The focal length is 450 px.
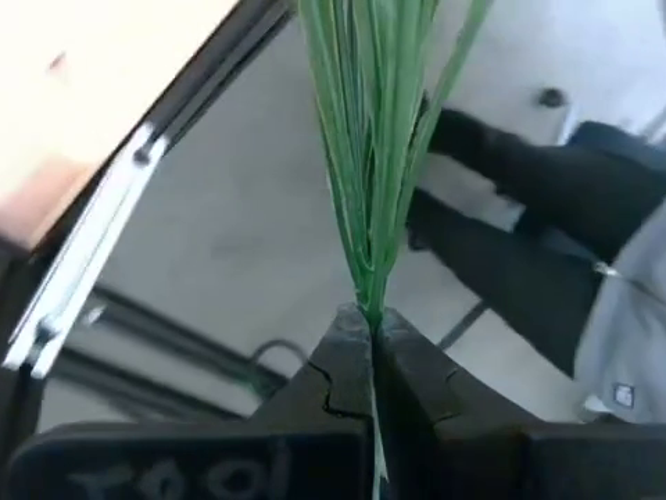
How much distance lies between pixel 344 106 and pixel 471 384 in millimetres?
63

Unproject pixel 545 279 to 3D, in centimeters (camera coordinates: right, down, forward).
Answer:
(37.2, 5.2, 78.2)

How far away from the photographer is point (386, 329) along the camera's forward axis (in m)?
0.091

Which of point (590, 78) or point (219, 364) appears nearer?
point (219, 364)

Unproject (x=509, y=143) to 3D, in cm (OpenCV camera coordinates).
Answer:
(36.8, -22.1, 93.3)

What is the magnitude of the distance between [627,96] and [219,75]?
182.6cm

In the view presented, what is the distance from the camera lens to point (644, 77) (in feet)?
5.316

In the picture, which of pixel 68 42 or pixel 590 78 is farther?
pixel 590 78

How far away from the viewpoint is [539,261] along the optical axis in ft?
2.663

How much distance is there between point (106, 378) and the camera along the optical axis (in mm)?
327

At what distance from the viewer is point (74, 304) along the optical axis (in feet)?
0.740

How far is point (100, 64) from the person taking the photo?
0.834 ft

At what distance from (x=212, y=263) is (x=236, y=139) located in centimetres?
9.7

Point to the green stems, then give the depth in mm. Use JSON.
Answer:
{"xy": [371, 153], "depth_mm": 101}

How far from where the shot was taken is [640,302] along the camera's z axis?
25.01 inches

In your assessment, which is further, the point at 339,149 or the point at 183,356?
the point at 183,356

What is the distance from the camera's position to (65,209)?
0.281 metres

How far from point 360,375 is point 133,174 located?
0.243 metres
